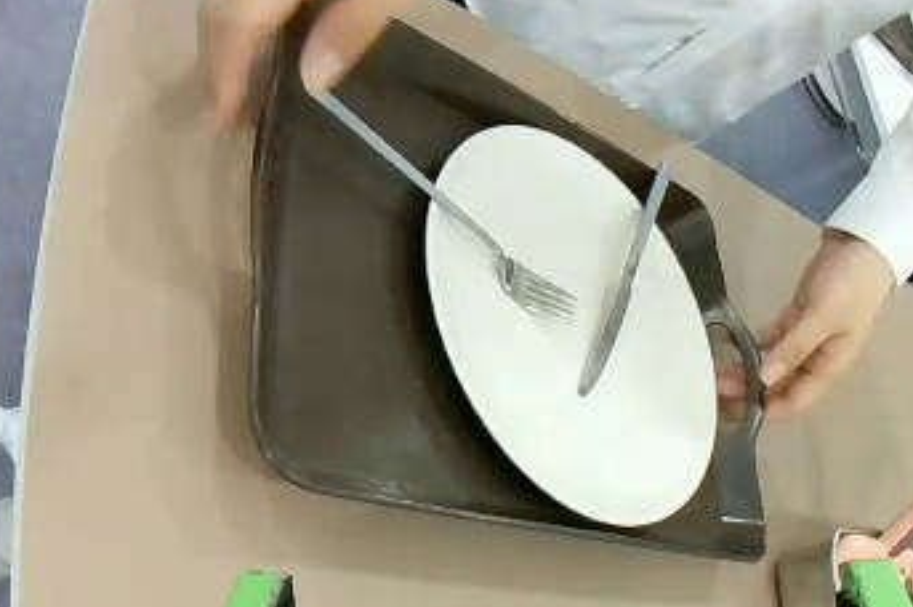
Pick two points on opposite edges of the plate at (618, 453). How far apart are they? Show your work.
Actual size ≈ 25.1 cm
Edges: (477, 137), (666, 516)
Size in pixels = √((666 - 477)² + (516 - 137)²) = 424 px
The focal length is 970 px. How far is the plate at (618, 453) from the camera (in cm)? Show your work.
Distance = focal length · actual size / size in pixels = 970 · 25.1 / 424 = 57.4 cm
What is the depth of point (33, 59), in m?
1.258
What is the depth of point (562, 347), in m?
0.570
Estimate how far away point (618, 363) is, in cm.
60.4
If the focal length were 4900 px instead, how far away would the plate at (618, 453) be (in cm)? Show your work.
Distance = focal length · actual size / size in pixels = 4900 · 25.1 / 424 = 290.1 cm
